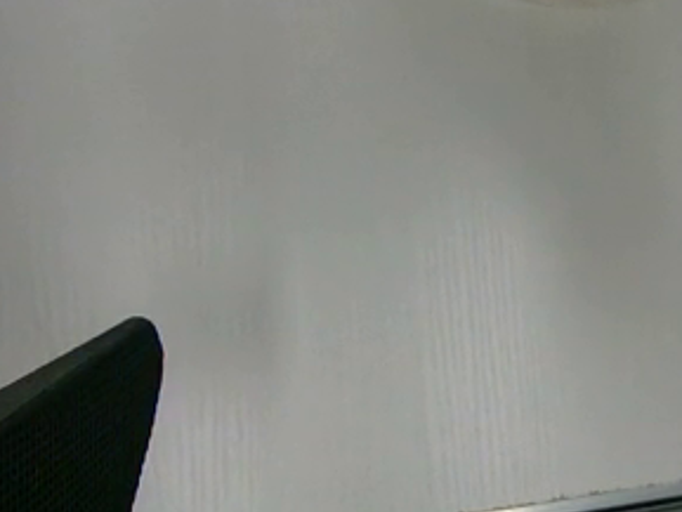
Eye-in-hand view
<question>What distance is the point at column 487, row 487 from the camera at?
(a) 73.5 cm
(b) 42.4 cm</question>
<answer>(b) 42.4 cm</answer>
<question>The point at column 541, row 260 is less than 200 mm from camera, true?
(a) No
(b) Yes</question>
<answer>(a) No</answer>
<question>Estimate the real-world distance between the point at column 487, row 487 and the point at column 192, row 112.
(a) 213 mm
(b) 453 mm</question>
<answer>(a) 213 mm</answer>
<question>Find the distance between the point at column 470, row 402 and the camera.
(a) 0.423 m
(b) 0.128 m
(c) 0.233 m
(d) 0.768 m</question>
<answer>(a) 0.423 m</answer>
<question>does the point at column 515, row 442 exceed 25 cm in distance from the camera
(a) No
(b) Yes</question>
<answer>(b) Yes</answer>
